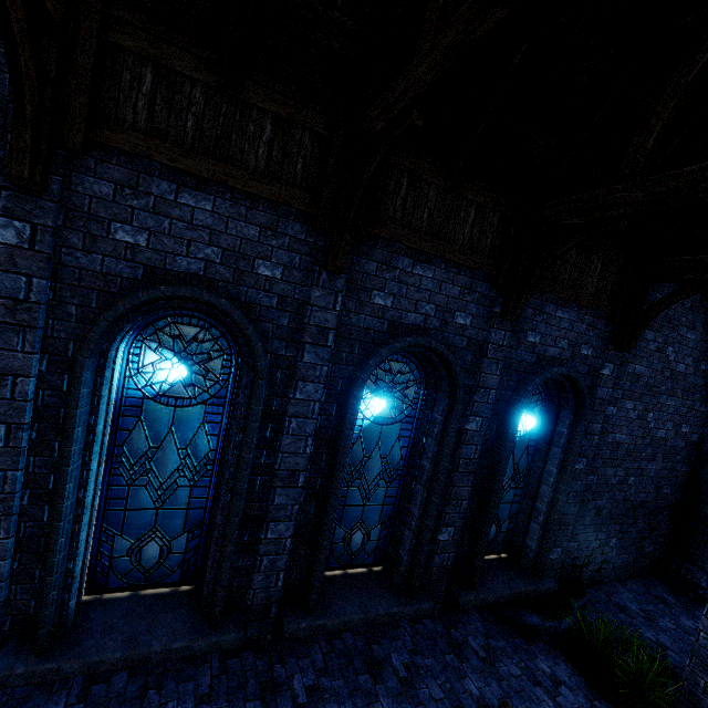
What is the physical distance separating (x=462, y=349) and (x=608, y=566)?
23.3 feet

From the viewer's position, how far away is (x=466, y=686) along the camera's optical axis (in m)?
5.07

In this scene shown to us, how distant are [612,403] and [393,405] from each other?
194 inches

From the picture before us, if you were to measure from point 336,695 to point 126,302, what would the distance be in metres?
5.43

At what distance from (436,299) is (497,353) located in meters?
1.47

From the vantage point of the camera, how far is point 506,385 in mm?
6031

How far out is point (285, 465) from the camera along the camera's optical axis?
466 cm

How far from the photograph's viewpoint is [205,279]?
3.99 meters

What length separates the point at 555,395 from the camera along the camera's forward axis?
6984 mm

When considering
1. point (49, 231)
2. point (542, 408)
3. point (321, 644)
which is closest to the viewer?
point (49, 231)

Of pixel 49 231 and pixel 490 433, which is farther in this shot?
pixel 490 433

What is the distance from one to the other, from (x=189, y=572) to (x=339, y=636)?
2.49 metres

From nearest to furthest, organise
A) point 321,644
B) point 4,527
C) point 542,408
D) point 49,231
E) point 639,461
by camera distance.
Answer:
1. point 49,231
2. point 4,527
3. point 321,644
4. point 542,408
5. point 639,461

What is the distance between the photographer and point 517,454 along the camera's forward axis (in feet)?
22.9

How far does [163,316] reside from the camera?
423 cm

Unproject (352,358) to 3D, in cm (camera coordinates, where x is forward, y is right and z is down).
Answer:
(484, -2, 7)

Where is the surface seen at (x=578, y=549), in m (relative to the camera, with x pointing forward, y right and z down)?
(7.64, 4.84, 4.21)

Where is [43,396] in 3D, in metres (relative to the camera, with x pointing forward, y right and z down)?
(3.60, -3.15, 0.43)

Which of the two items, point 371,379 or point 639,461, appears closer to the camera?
point 371,379

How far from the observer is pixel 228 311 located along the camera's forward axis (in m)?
3.88

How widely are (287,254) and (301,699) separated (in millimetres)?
5528

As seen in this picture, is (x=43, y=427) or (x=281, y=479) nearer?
(x=43, y=427)

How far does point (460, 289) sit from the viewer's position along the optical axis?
5344mm
